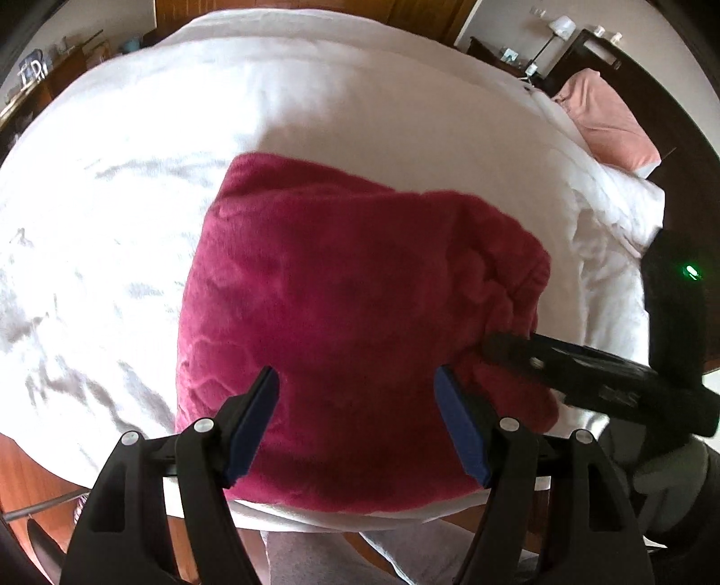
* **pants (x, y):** (350, 288)
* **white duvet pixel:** (315, 100)
